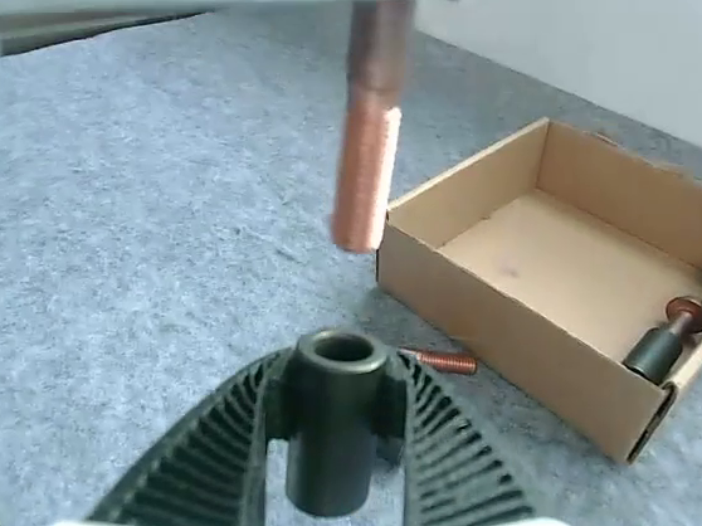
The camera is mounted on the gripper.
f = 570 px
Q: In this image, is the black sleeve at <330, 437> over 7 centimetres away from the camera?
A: yes
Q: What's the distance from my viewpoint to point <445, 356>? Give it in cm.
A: 27.2 centimetres
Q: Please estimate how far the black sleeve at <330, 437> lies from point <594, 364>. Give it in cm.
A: 14.7 centimetres
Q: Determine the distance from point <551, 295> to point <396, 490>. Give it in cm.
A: 14.3 centimetres
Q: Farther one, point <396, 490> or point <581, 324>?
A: point <581, 324>
